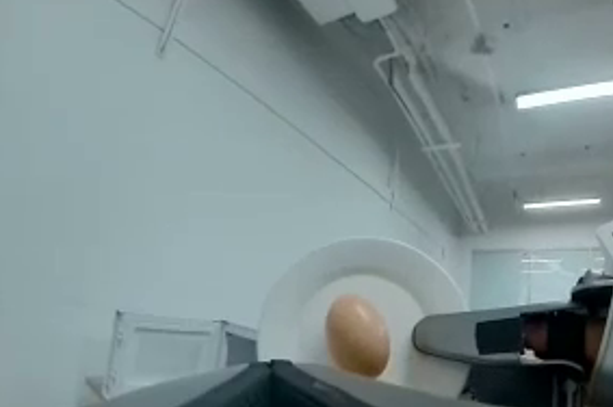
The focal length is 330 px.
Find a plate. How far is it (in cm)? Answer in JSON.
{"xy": [408, 273], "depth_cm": 23.3}
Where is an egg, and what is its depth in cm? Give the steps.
Position in the image: (360, 330)
Edges: (325, 336), (388, 336)
Span in the image = 388 - 325 = 63 px
Actual span ≈ 4.2 cm
Depth = focal length · actual span / span in the image = 330 · 4.2 / 63 = 22.0 cm
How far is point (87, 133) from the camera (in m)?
1.06
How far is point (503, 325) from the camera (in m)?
0.16
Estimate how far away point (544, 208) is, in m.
4.53
